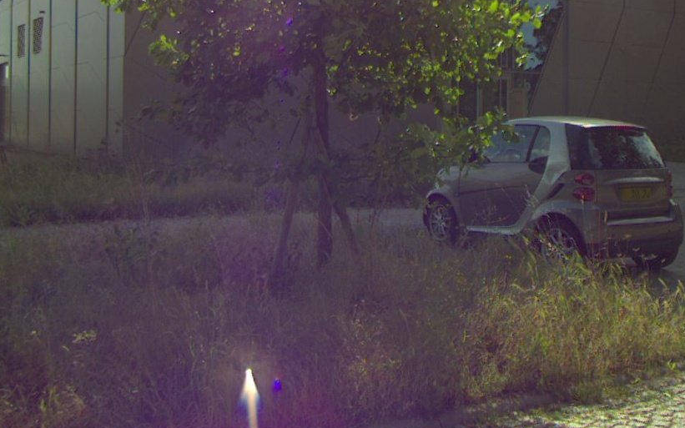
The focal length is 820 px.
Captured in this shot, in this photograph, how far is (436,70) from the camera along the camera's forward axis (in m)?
6.77

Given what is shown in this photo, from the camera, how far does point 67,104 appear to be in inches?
845

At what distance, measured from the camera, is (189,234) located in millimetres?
7439

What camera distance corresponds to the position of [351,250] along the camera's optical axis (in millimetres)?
6968

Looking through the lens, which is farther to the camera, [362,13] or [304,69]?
[304,69]

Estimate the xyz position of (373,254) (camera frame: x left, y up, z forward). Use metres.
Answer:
(-0.24, -0.31, 6.85)

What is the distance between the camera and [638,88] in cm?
2923

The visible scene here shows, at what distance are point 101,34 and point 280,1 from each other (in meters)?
14.9

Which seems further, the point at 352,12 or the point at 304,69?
the point at 304,69

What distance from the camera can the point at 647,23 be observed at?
29140mm

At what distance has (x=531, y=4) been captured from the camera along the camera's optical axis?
651 cm

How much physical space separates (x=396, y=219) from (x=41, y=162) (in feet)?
19.6

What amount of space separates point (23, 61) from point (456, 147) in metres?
22.9

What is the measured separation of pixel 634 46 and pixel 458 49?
24.4m

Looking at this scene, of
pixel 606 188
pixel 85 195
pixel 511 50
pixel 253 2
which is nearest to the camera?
pixel 253 2

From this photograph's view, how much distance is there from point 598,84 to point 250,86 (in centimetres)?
2254

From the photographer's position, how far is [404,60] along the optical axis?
706 cm

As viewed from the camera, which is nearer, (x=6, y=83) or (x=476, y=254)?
(x=476, y=254)

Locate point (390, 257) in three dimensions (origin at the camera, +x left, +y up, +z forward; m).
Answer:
(-0.44, -0.39, 8.06)

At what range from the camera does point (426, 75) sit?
21.9ft

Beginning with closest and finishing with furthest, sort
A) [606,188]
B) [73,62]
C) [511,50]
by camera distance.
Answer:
[511,50], [606,188], [73,62]

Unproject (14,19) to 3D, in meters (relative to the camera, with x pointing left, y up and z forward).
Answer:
(11.30, 6.37, 26.98)

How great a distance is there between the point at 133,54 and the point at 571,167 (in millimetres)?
12776
